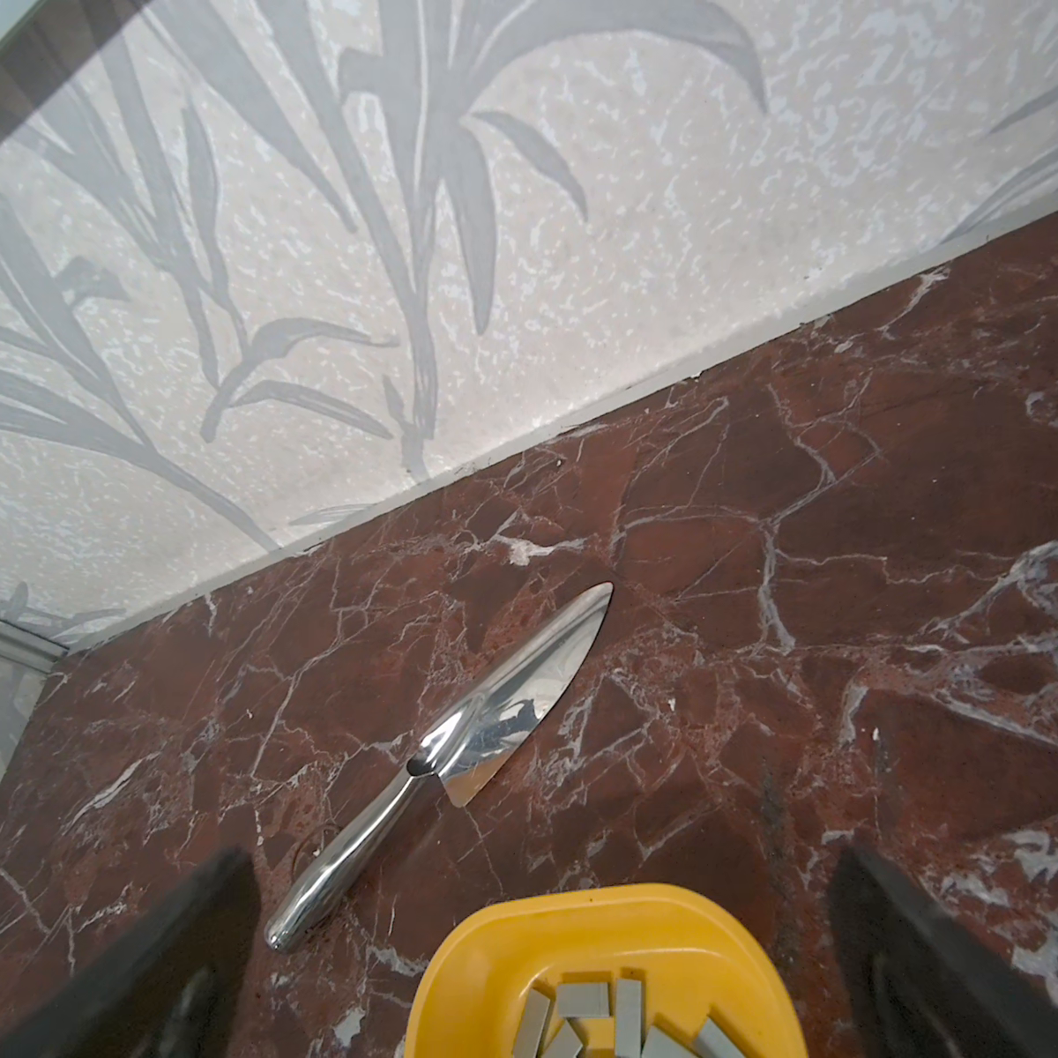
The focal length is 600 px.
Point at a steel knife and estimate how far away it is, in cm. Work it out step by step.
Pixel: (472, 733)
Edge pixels: (418, 745), (474, 796)
Span in pixels = sqrt((474 - 418)^2 + (796 - 745)^2) = 76 px
Physical span ≈ 4.6 cm
Depth = focal length * physical span / span in pixels = 600 * 4.6 / 76 = 36.3 cm
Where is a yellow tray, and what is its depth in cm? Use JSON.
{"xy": [591, 906], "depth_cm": 25.1}
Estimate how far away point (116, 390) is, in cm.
51.0
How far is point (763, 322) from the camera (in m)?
0.465
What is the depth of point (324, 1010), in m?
0.352
